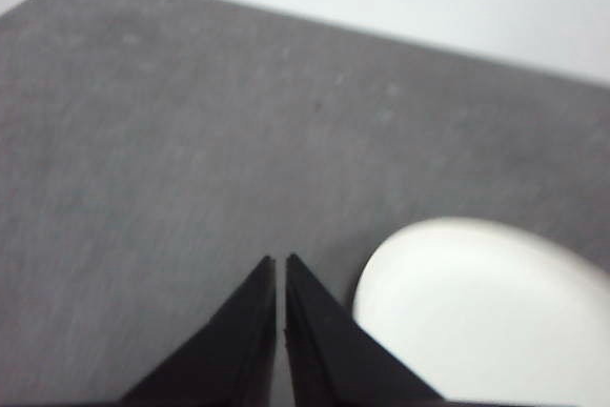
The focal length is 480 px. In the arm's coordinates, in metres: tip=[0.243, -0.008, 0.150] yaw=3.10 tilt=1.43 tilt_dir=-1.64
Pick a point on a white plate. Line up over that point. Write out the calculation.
White plate: pixel (483, 307)
Where the gripper would land: below the image
Offset right in the image ≈ 0.157 m
Offset up in the image ≈ 0.130 m
Image right, in the arm's axes = (cos(yaw), sin(yaw)) = (cos(3.10), sin(3.10)) = (-0.999, 0.042)
Image up, in the arm's axes = (-sin(yaw), cos(yaw)) = (-0.042, -0.999)
Move = offset right × image right + offset up × image up = 0.157 × (-0.999, 0.042) + 0.130 × (-0.042, -0.999) = (-0.162, -0.123) m
Goal = tip + move = (0.243, -0.008) + (-0.162, -0.123) = (0.081, -0.131) m
Distance to move = √((-0.162)² + (-0.123)²) = 0.203 m
Lined up before moving (within 0.02 m)? 0.203 ≥ 0.02, so no
